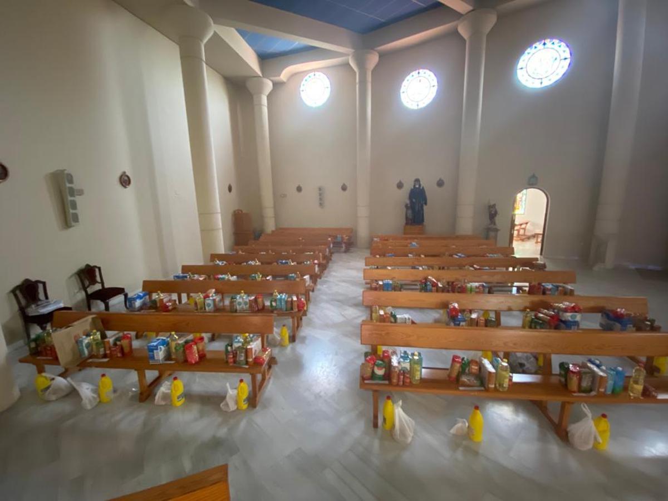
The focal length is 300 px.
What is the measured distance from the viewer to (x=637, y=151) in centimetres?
765

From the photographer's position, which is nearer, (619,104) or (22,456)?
(22,456)

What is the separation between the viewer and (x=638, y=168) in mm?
7707

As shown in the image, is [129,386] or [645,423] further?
[129,386]

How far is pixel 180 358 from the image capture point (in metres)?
3.04

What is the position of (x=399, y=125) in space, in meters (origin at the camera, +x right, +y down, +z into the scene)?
(2.32, -4.43, 10.47)

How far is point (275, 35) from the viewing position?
8.20 metres

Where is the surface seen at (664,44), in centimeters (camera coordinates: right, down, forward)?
(790, -491, 705)

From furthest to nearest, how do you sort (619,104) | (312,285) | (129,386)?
(619,104), (312,285), (129,386)

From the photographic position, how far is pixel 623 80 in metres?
7.03

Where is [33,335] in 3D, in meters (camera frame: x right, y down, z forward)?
(-4.63, 1.31, 4.55)

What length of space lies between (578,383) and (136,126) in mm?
8696

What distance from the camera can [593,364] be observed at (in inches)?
102

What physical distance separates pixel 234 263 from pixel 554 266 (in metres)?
8.40

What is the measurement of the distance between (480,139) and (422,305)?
7.87 meters

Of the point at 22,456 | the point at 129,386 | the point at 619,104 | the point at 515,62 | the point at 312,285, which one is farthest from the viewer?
the point at 515,62

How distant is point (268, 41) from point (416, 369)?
35.2ft

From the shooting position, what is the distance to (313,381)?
10.8 ft

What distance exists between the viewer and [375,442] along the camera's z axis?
96.3 inches

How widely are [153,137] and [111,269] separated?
11.0ft

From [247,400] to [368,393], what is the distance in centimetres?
122

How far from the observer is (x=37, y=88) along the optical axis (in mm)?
4641

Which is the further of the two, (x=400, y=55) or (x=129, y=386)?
(x=400, y=55)
